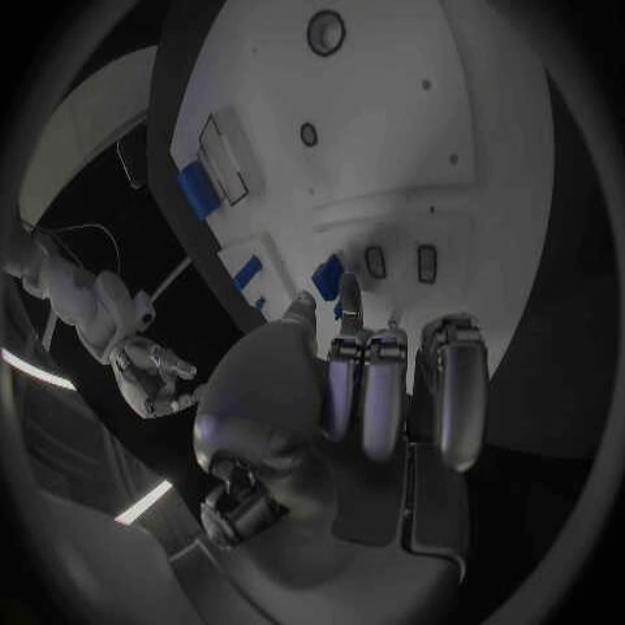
Depth estimate for the surface at (238, 215), please.
A. 19.7 cm B. 31.0 cm
A
Depth-wise, which is further back, the surface at (291, 192) or the surface at (307, 275)?
A. the surface at (291, 192) B. the surface at (307, 275)
B
The surface at (392, 235) or the surface at (324, 288), farther from camera?
A. the surface at (324, 288) B. the surface at (392, 235)
A
what is distance between the surface at (238, 215) and the surface at (324, 288)
A. 23.2 cm B. 9.0 cm C. 5.6 cm D. 14.4 cm
D
Say the depth of the surface at (327, 254).
A. 14.8 cm B. 8.4 cm
A
What depth would a depth sensor at the camera report for the surface at (306, 116)?
A. 8.2 cm B. 1.9 cm C. 3.9 cm
A
What's the distance between the surface at (392, 235) and the surface at (306, 116)?
A. 13.4 cm B. 8.0 cm
B
